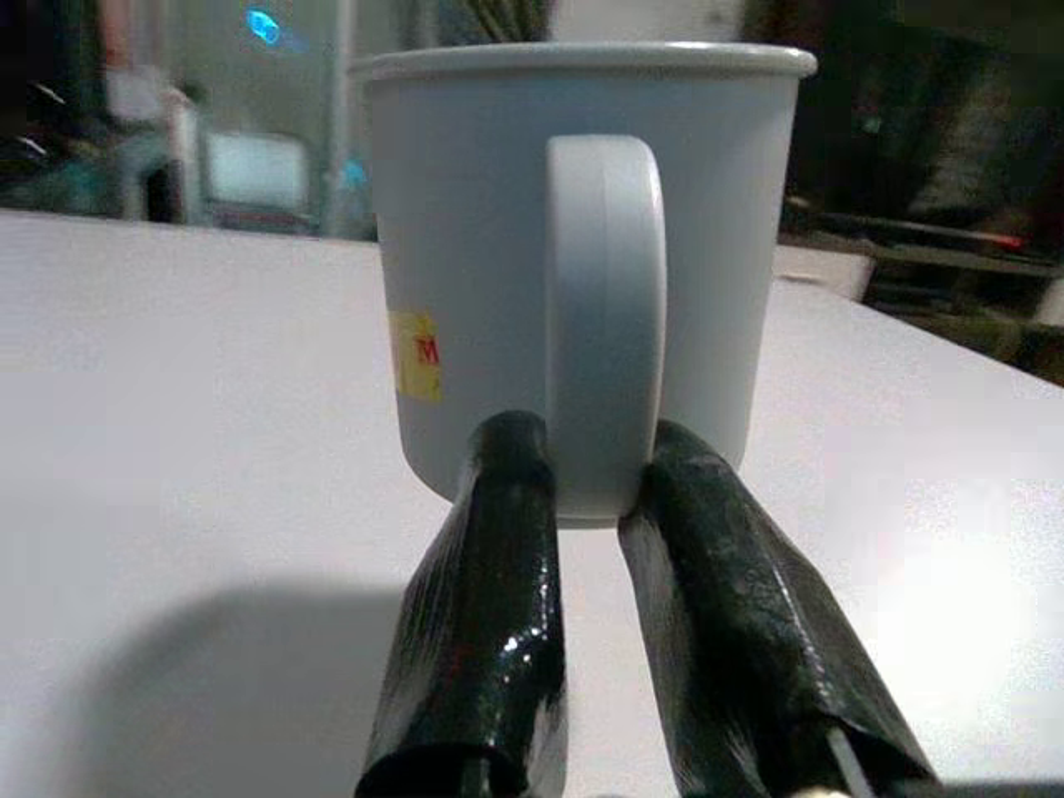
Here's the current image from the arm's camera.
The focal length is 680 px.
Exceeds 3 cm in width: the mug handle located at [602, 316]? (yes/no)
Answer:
No.
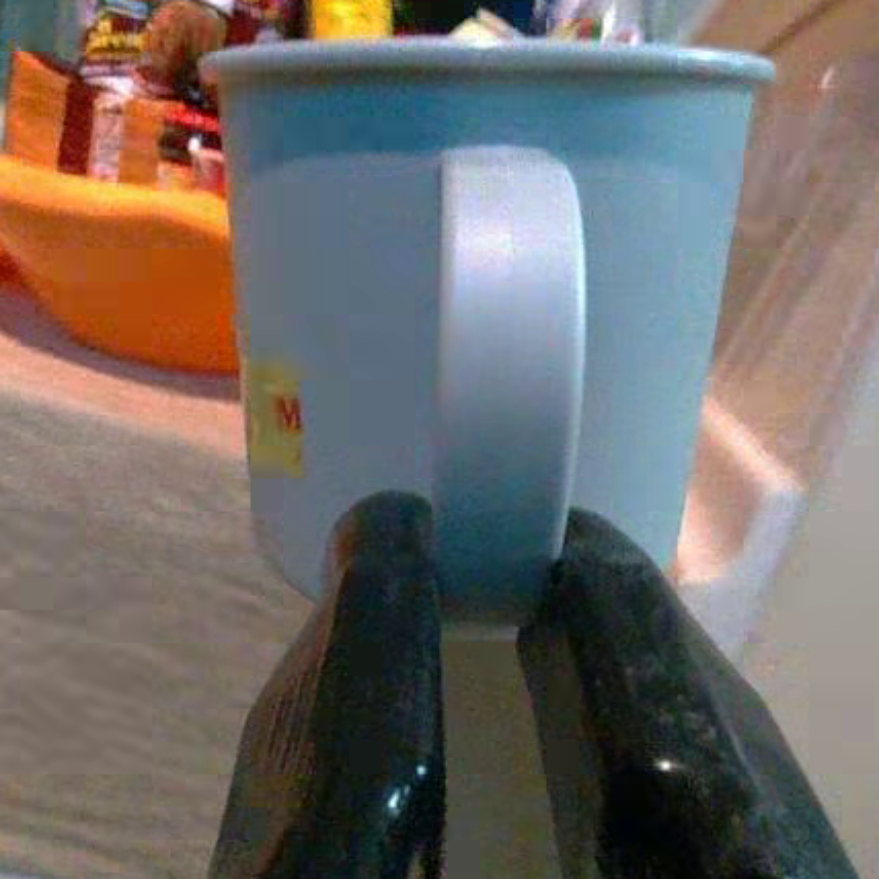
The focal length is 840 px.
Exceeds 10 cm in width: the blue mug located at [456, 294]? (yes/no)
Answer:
No.
